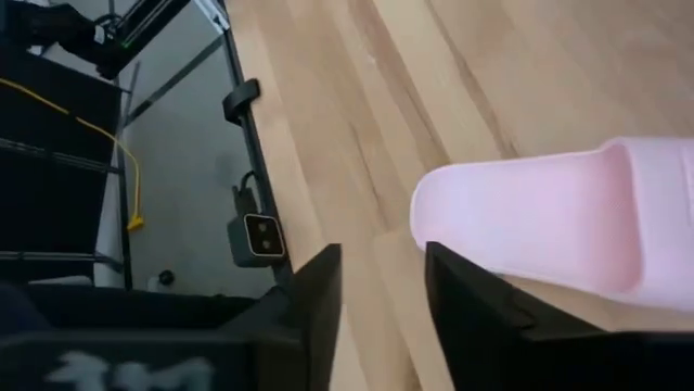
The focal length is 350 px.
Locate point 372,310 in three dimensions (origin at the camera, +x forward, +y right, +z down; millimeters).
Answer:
(313, 22, 101)

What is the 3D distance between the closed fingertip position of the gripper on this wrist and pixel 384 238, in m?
0.212

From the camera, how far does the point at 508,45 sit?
29.0 cm

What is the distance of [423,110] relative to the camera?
0.321m

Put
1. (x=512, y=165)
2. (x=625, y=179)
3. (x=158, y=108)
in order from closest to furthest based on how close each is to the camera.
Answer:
(x=625, y=179)
(x=512, y=165)
(x=158, y=108)

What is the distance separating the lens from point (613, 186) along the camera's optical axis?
0.213m

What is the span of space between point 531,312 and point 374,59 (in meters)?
0.338

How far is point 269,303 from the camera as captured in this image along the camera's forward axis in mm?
67

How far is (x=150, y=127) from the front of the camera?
87.72 inches

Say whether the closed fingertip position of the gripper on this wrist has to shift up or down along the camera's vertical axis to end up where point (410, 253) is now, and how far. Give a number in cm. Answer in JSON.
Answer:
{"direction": "down", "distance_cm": 3.1}

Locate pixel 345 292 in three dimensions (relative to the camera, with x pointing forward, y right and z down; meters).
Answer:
(0.331, -0.003, 0.090)

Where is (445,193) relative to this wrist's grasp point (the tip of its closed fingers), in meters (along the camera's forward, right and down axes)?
(0.157, 0.063, -0.021)

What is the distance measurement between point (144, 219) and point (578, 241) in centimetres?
229.6

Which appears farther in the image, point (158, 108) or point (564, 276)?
point (158, 108)

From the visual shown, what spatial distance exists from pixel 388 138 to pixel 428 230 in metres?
0.110

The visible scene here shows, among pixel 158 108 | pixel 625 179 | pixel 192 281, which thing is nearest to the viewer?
pixel 625 179

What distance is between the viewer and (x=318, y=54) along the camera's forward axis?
402 millimetres

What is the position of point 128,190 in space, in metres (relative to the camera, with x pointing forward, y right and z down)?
(2.228, -1.409, -0.041)

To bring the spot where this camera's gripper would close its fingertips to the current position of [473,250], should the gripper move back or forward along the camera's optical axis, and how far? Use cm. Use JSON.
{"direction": "forward", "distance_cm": 13.8}

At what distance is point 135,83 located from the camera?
2.440 meters

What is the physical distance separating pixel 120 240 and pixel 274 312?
2538mm

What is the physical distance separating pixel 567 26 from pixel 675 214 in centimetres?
17.1

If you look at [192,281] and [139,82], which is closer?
[192,281]

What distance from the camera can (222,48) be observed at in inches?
19.92

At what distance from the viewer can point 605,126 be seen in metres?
0.245

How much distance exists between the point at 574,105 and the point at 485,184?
0.089 meters

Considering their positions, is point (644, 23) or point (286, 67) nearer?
point (644, 23)
